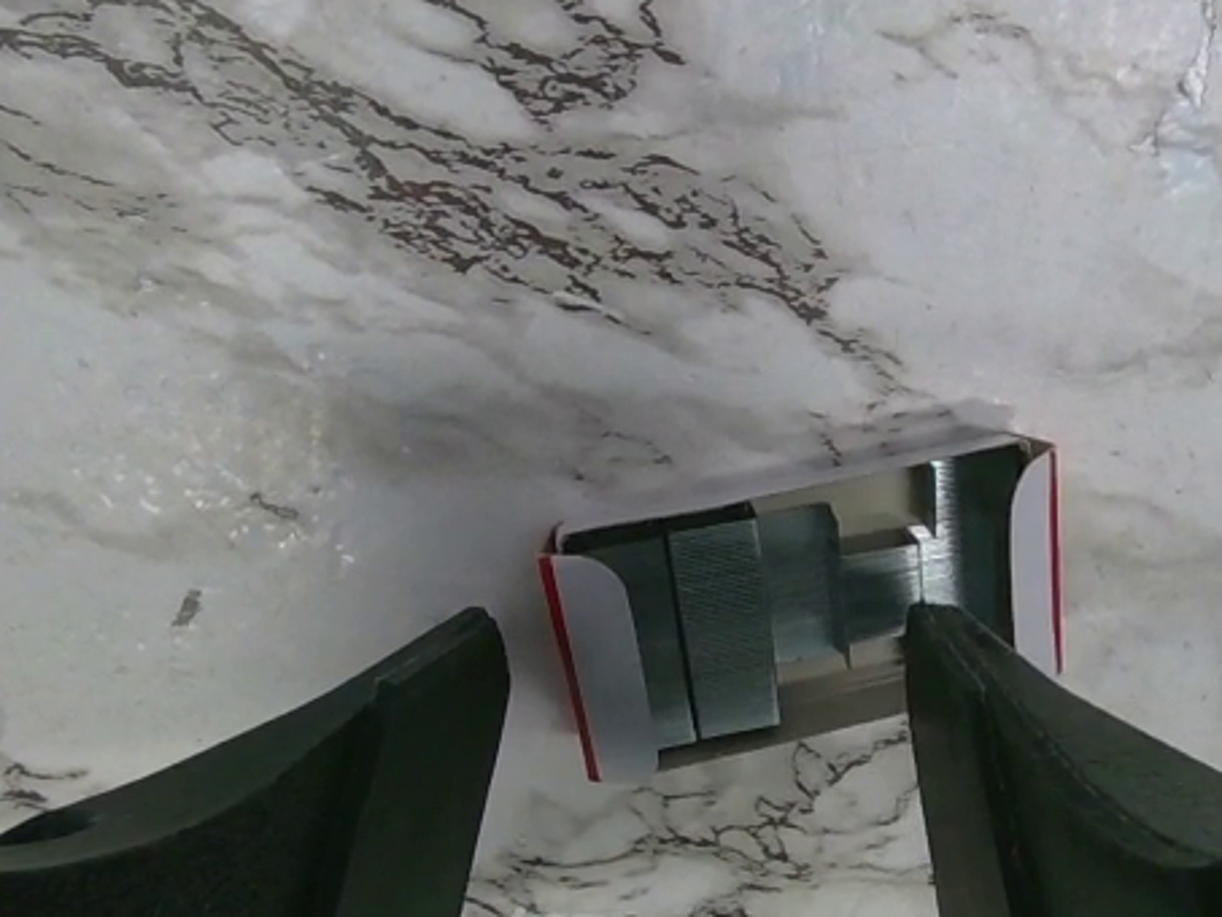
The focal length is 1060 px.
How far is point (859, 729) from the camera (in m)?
0.172
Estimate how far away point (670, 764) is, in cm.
16.3
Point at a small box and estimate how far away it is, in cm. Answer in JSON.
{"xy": [729, 618], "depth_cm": 15.4}
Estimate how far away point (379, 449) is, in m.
0.141
